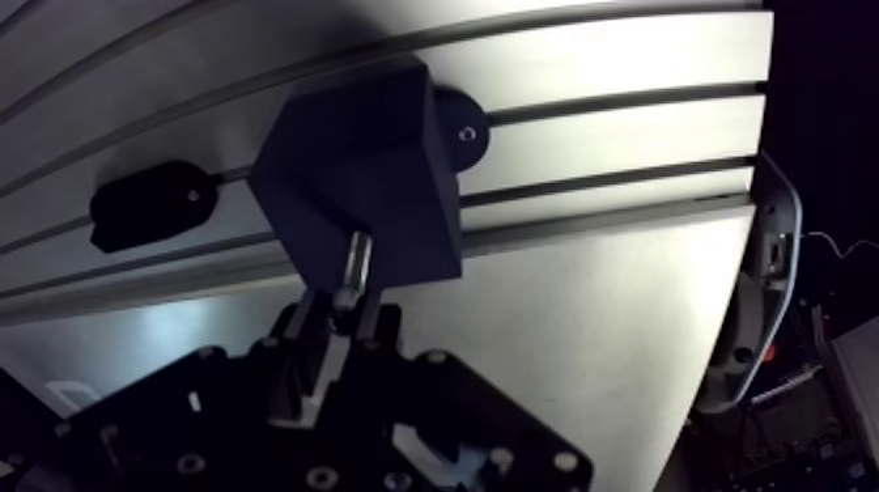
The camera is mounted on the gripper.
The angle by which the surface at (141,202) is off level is 31°.
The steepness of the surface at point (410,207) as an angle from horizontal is 3°.
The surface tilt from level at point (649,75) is 0°.
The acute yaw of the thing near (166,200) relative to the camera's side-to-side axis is 11°.
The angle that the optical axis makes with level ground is 50°.
